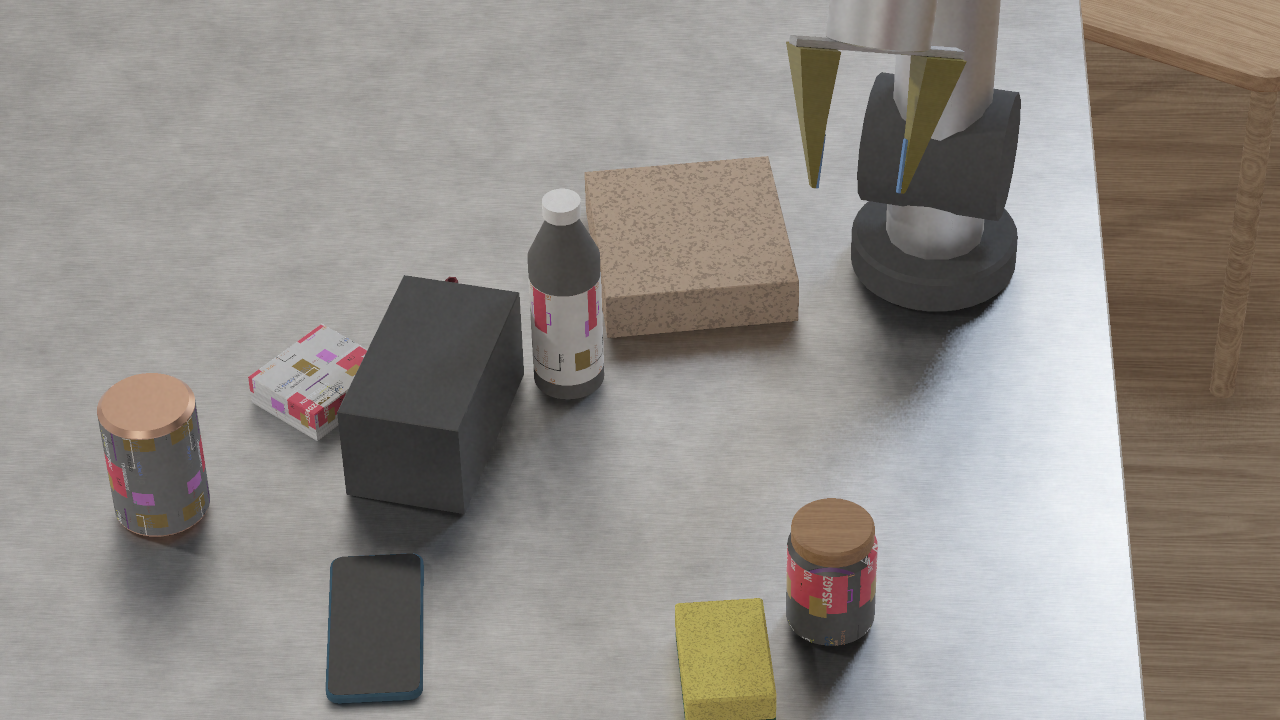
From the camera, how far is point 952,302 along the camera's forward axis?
2525mm

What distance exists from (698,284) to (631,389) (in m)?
0.106

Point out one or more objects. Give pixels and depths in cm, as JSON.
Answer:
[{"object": "box", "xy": [691, 247], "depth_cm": 253.6}, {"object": "phone", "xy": [375, 628], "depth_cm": 226.2}]

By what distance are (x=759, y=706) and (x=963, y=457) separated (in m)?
0.328

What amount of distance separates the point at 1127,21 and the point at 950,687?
1251 mm

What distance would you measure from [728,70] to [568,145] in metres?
0.182

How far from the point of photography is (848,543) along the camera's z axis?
2.193 meters

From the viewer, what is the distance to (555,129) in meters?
2.735

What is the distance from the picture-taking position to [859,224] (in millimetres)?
2568

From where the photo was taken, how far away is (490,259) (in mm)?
2598

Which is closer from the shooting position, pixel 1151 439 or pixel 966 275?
pixel 966 275

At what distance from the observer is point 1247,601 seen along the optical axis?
325.9 cm

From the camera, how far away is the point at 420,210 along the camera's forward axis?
2.650 metres

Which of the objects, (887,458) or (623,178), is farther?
(623,178)

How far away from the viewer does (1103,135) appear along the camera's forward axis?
12.738 feet

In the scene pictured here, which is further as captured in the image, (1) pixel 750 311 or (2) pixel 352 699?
(1) pixel 750 311

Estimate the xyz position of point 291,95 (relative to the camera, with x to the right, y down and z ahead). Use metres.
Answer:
(-0.318, -0.241, 2.781)

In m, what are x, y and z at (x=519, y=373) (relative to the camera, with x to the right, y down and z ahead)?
(-0.097, 0.011, 2.468)
